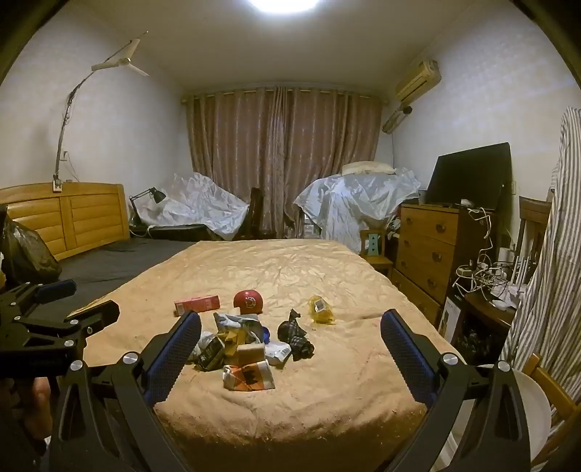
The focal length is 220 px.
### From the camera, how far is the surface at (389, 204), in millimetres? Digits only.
2054

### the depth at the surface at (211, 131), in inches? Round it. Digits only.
106

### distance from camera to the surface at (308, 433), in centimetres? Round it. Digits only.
25

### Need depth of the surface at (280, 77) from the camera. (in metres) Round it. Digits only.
2.40

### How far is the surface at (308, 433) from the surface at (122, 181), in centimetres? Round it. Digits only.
242

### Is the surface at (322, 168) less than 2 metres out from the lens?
no

